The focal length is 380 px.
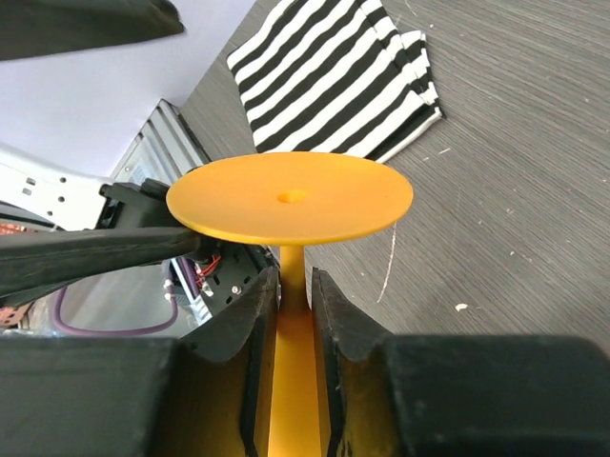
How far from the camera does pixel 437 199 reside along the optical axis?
32.9 centimetres

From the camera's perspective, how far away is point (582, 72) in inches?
11.20

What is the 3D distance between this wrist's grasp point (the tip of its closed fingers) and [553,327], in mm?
219

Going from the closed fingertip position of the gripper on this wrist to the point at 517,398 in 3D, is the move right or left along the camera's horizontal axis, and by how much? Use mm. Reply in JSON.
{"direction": "right", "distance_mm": 20}

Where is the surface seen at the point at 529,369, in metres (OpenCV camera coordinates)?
(0.020, 0.012, 0.032)

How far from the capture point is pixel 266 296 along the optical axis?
110 mm

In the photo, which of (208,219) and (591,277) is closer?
(208,219)

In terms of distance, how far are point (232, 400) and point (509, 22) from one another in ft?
1.29

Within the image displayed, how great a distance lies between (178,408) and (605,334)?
302 mm

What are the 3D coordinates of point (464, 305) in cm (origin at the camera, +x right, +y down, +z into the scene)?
(13.2, 5.8, 29.8)

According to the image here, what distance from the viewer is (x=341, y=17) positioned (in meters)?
0.43

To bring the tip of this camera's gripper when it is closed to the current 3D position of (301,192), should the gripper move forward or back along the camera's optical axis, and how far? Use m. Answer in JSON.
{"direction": "back", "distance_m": 0.032}

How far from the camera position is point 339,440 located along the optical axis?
0.07m

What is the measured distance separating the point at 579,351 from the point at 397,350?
1.7 cm

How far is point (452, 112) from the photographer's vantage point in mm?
338

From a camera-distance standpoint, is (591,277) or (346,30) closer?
(591,277)

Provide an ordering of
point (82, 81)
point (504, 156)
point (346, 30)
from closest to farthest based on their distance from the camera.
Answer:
point (504, 156), point (346, 30), point (82, 81)

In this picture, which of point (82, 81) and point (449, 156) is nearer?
point (449, 156)

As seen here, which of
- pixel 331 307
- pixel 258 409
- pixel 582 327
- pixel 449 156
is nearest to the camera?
pixel 258 409

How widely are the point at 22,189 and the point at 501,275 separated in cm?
42.4

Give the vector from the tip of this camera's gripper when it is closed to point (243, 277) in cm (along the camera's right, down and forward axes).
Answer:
(-6.3, 3.4, 28.5)

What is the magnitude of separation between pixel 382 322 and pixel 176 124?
46.1cm

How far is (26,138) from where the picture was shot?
0.58 m

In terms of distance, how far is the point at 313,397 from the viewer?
0.422ft

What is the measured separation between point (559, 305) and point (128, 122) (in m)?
0.67

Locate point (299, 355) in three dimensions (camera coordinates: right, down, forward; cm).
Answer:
(0.0, 4.2, 12.8)

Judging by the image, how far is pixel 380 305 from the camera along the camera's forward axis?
339 millimetres
